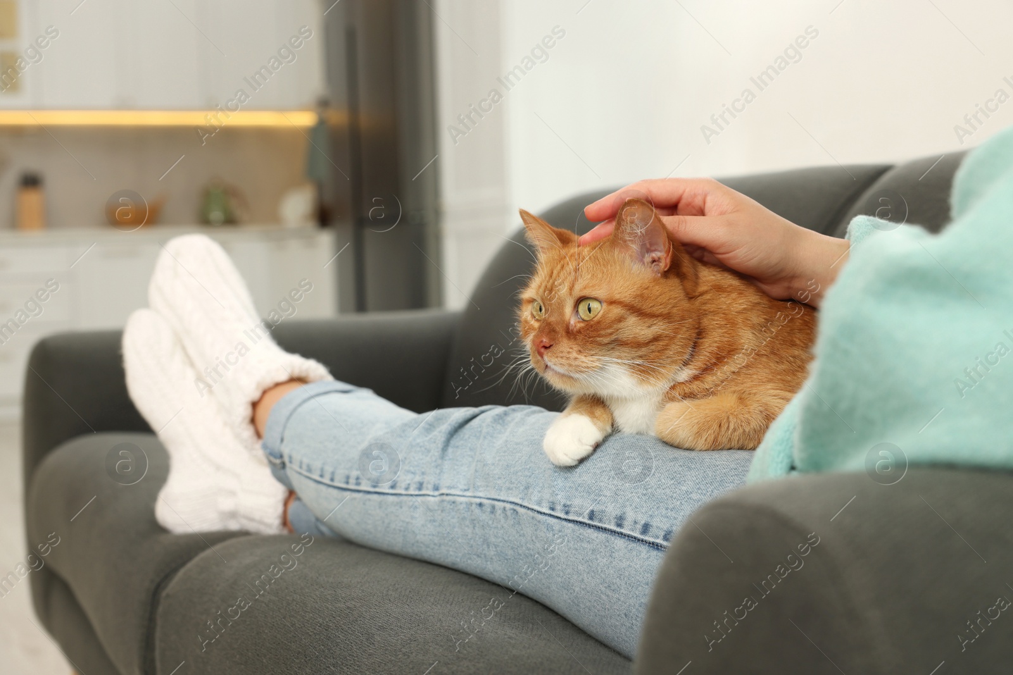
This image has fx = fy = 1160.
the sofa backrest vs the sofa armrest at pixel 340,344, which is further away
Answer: Between the sofa backrest and the sofa armrest at pixel 340,344, the one lying at greater depth is the sofa armrest.
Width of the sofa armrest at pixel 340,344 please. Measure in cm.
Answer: The estimated width of the sofa armrest at pixel 340,344 is 19.5 cm.
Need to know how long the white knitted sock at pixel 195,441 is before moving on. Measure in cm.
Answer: End to end, the white knitted sock at pixel 195,441 spans about 25.3 cm.
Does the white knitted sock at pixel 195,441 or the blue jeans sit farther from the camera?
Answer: Between the white knitted sock at pixel 195,441 and the blue jeans, the object deeper in the scene is the white knitted sock.
